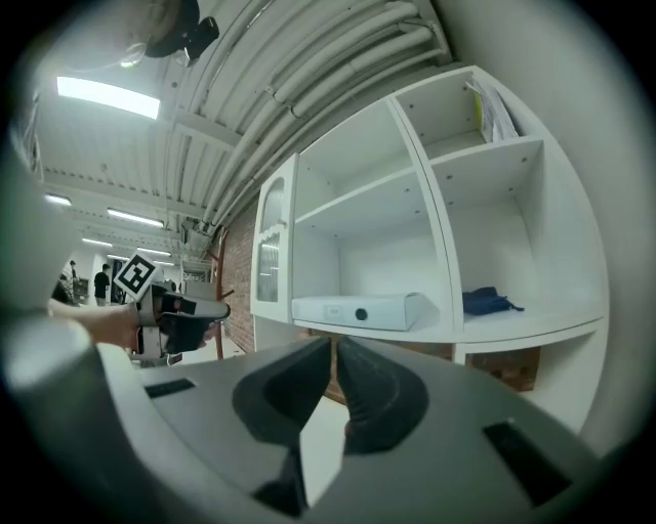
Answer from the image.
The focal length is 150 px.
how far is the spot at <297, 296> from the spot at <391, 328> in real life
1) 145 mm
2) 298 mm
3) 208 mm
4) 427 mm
2
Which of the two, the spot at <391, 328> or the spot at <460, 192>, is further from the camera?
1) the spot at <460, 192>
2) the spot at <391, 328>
1
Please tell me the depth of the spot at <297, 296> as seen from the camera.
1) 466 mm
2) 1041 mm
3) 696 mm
1
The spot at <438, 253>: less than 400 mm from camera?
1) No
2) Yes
2
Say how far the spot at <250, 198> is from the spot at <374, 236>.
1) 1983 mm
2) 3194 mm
1
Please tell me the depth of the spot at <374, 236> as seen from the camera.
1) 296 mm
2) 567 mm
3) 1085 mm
2
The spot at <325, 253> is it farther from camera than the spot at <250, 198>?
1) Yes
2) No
2
